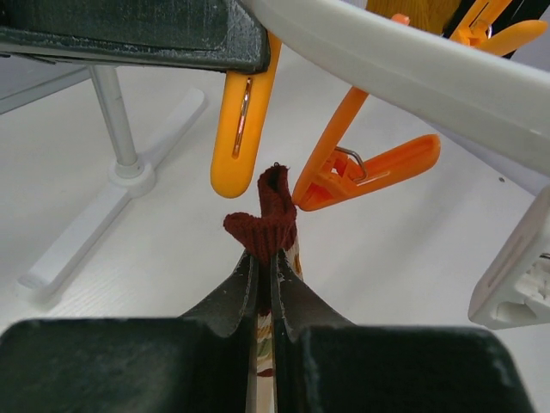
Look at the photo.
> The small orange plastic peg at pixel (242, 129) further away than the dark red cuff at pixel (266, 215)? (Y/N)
N
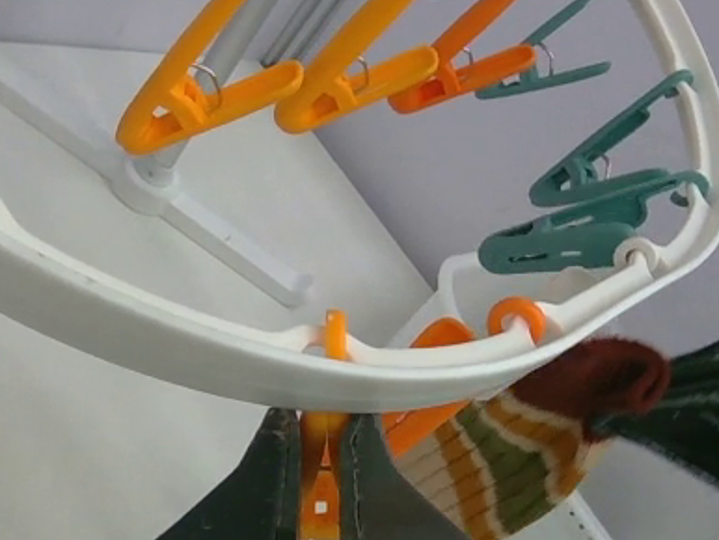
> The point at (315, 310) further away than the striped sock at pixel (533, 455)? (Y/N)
Y
